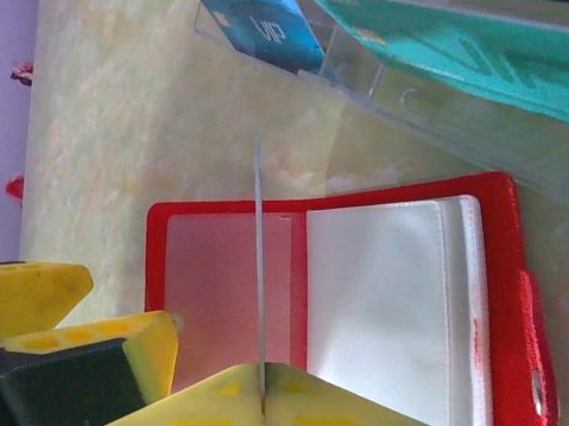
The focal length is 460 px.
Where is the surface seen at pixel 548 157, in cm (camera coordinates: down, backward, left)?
(-1.6, -13.7, -7.6)

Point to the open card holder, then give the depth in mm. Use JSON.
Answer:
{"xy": [393, 303], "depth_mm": 163}

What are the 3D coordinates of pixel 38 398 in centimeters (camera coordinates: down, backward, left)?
(5.2, -12.6, 6.9)

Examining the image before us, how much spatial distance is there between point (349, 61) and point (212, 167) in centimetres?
10.5

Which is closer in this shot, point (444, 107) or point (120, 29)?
point (444, 107)

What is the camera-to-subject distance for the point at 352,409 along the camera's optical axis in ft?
0.24

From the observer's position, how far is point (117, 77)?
37.8cm

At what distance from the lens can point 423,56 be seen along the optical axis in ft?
0.46

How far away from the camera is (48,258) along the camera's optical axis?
1.574ft

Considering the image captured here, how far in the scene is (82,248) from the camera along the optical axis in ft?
1.33

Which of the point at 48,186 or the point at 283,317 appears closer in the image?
the point at 283,317

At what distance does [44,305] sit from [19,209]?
1.630 feet

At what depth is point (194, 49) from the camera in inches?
11.37

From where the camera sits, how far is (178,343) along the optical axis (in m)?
0.20

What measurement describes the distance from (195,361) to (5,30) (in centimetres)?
67.6

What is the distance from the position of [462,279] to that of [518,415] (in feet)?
0.13

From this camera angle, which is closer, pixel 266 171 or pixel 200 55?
pixel 266 171

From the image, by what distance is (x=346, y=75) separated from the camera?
0.640ft
